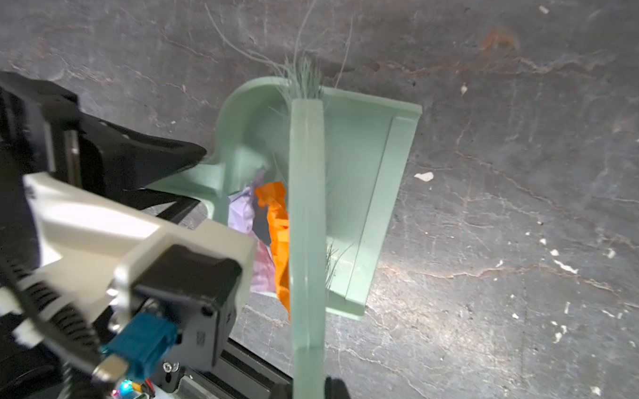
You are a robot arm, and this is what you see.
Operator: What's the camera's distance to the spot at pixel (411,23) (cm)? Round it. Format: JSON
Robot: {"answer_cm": 21}
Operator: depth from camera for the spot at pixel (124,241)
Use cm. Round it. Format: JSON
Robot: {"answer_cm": 12}
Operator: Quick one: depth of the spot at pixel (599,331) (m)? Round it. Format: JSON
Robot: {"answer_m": 0.20}
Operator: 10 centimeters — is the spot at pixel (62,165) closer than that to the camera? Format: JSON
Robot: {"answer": false}
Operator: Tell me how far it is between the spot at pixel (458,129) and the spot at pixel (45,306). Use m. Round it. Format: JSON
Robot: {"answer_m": 0.22}
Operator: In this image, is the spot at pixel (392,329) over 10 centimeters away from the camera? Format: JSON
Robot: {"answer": true}
